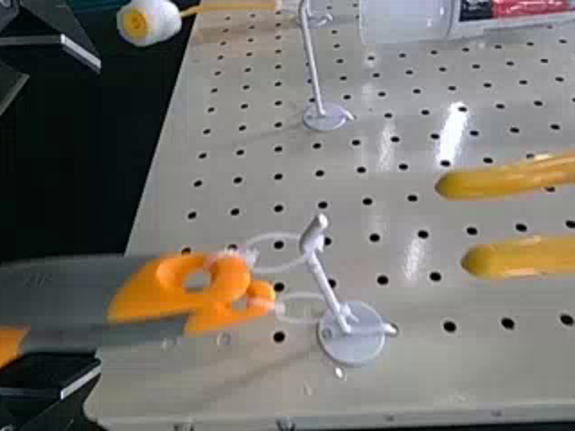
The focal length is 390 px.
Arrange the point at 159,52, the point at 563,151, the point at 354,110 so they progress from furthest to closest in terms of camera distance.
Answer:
1. the point at 159,52
2. the point at 354,110
3. the point at 563,151

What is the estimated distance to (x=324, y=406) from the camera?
0.180 m

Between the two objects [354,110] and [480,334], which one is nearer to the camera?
[480,334]

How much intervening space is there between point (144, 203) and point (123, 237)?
31mm

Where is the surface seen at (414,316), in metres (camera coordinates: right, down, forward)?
(0.066, 0.053, 0.203)

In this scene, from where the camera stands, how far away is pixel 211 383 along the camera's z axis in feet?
0.626

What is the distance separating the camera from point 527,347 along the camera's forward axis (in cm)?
18.8

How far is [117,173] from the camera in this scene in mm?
329

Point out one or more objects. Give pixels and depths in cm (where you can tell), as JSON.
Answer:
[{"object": "brush handles", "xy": [63, 291]}, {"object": "white hook", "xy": [318, 270], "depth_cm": 14.2}]

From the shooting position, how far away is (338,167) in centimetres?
27.7

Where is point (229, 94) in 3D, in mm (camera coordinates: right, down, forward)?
(-52, -108, 347)

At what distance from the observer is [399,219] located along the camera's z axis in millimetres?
243

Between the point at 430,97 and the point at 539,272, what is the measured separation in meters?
0.230

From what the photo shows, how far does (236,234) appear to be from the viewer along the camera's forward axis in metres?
0.248

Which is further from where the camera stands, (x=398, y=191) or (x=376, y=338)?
(x=398, y=191)

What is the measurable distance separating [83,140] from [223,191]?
0.600 feet

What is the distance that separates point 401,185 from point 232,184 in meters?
0.116

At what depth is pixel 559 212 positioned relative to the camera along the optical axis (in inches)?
9.26
